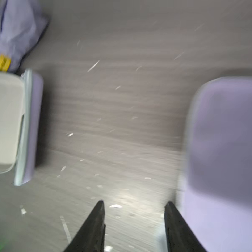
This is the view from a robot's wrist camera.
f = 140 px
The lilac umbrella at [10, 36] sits thirty-four centimetres from the gripper's fingertips.
